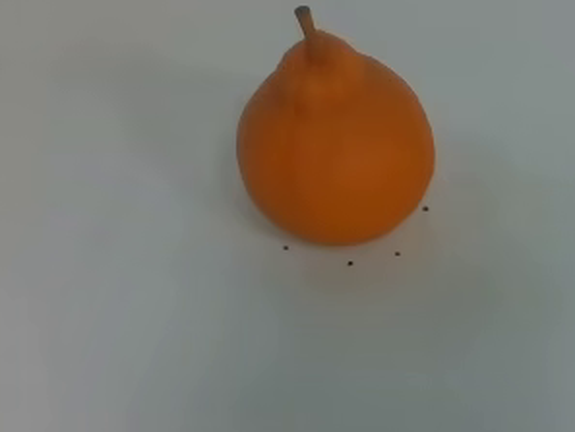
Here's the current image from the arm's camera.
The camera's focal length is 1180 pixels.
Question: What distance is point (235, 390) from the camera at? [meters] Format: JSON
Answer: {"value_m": 0.462}

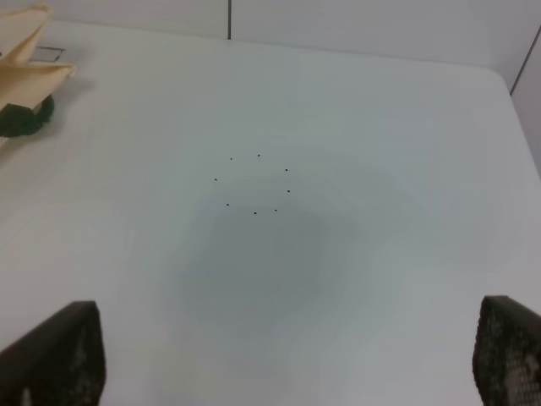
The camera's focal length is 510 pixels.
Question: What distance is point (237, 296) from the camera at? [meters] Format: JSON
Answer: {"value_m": 0.444}

